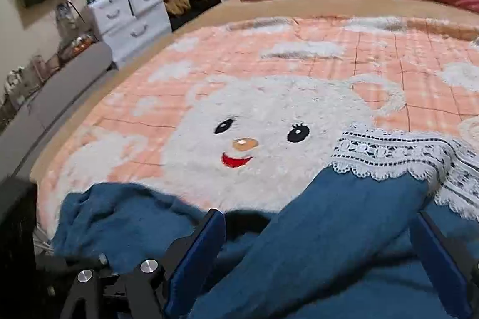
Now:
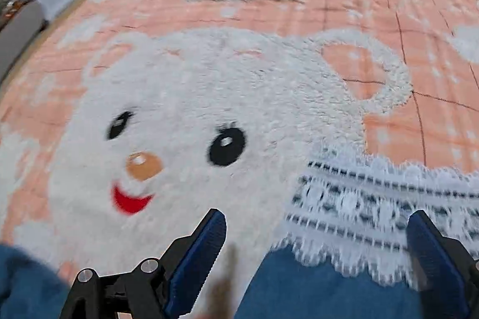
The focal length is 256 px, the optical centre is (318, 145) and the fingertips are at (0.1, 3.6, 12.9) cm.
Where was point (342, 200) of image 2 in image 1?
[358, 147]
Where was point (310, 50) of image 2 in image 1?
[345, 87]
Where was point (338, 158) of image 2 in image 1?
[357, 129]
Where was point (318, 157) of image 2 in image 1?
[347, 129]
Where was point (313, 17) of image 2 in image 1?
[348, 68]
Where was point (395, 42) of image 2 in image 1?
[399, 79]
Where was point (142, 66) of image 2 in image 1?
[237, 95]
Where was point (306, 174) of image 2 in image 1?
[341, 137]
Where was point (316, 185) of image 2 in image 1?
[346, 141]
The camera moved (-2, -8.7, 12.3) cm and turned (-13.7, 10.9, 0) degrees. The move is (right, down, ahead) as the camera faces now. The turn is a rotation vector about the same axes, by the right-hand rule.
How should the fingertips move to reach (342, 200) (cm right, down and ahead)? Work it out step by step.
In image 1: (358, 147)
Lens distortion: small
With the camera's turn undone = (358, 147) rotated by (13.7, -10.9, 0) degrees = (309, 85)
Parallax in y = 85 − 200 = -115 px
Pixels from centre = 85 − 145 = -60 px
Depth = (focal length × move down − pixels from centre × move ahead) ÷ parallax = (256 × (-8.7) − (-60) × 12.3) ÷ (-115) = (-2227.2 − (-738)) ÷ (-115) = -1489.2 ÷ (-115) = 12.9 cm
Right of the camera = (x − centre x) × depth ÷ focal length = (342 − 318) × 12.9 ÷ 256 = 1.2 cm
Down from the camera = (y − centre y) × depth ÷ focal length = (200 − 145) × 12.9 ÷ 256 = 2.8 cm
Offset = (right, down, depth) − fingertips = (1.2, 2.8, 12.9) − (0.1, 3.6, 12.9) = (1.1, -0.8, 0.0) cm
Between the fingers? yes
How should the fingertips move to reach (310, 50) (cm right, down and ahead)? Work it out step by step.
In image 1: (345, 87)
Lens distortion: small
With the camera's turn undone = (345, 87) rotated by (13.7, -10.9, 0) degrees = (296, 18)
Parallax in y = 18 − 50 = -32 px
Pixels from centre = 18 − 145 = -127 px
Depth = (focal length × move down − pixels from centre × move ahead) ÷ parallax = (256 × (-8.7) − (-127) × 12.3) ÷ (-32) = (-2227.2 − (-1562.1)) ÷ (-32) = -665.1 ÷ (-32) = 20.8 cm
Right of the camera ≈ -0.7 cm
Down from the camera ≈ -8.1 cm
Offset = (right, down, depth) − fingertips = (-0.7, -8.1, 20.8) − (0.1, 3.6, 12.9) = (-0.8, -11.7, 7.9) cm
Between the fingers? no
